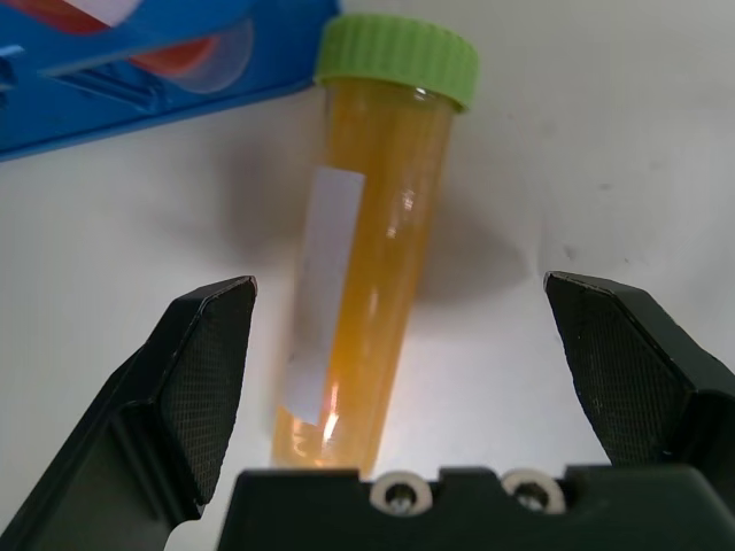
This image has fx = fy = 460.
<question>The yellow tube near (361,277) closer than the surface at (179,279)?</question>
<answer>yes</answer>
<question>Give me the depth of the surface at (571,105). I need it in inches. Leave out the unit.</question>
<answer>4.2</answer>
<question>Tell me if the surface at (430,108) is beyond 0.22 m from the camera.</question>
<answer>no</answer>
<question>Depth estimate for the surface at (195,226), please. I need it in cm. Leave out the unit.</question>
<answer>12.6</answer>
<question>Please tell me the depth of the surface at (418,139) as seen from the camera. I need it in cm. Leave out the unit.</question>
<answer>9.2</answer>
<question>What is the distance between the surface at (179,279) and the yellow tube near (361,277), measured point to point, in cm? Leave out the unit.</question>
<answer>6.1</answer>
